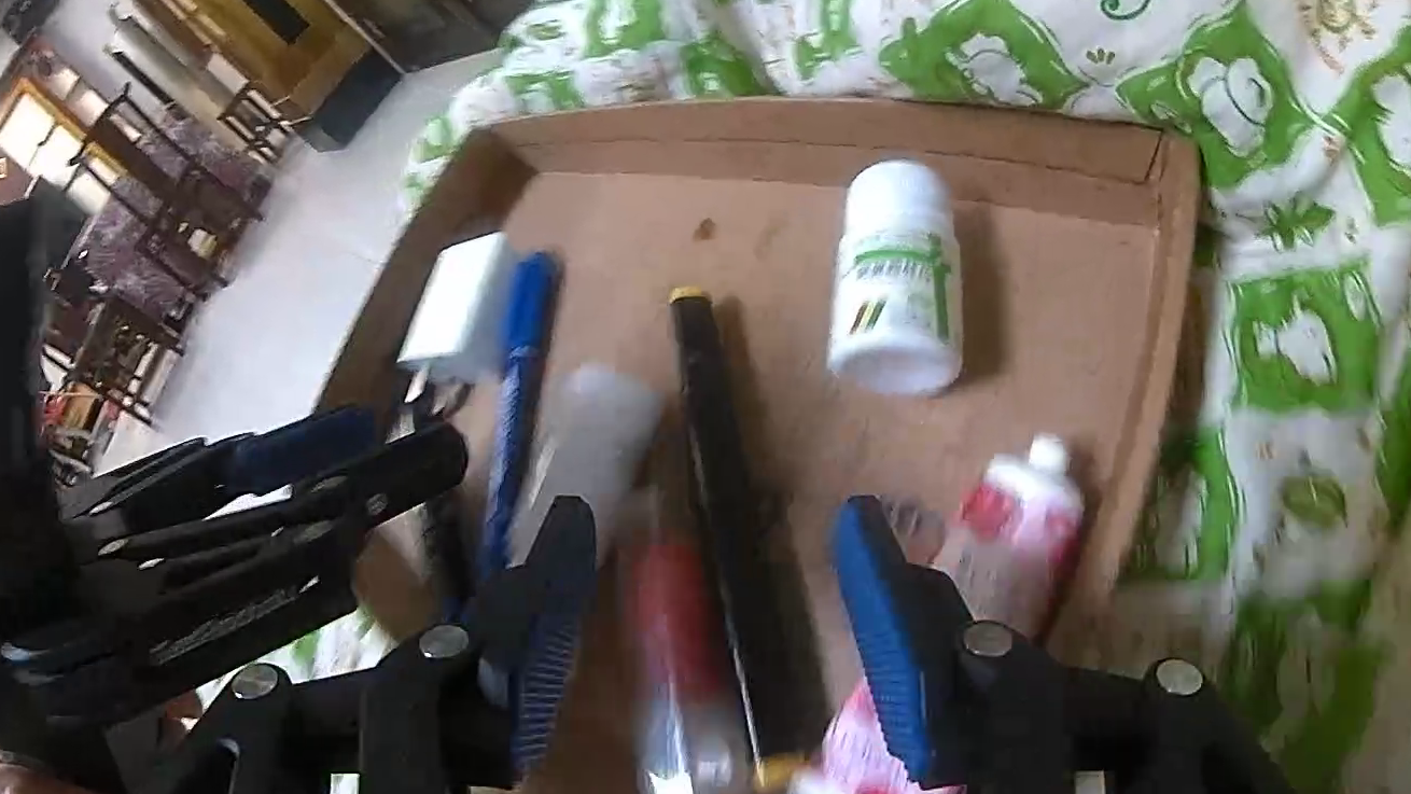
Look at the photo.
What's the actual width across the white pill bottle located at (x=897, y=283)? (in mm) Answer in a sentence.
The physical width of the white pill bottle located at (x=897, y=283) comes out to 35 millimetres.
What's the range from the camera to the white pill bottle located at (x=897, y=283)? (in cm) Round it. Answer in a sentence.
Measured from the camera, the white pill bottle located at (x=897, y=283) is 16 centimetres away.
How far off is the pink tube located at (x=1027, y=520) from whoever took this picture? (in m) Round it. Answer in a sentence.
The pink tube located at (x=1027, y=520) is at a depth of 0.13 metres.
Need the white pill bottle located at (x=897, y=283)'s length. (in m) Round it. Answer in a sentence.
At its longest, the white pill bottle located at (x=897, y=283) measures roughly 0.07 metres.
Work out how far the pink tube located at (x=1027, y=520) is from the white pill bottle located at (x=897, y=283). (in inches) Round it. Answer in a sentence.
A string stretched from the pink tube located at (x=1027, y=520) to the white pill bottle located at (x=897, y=283) would measure 3 inches.
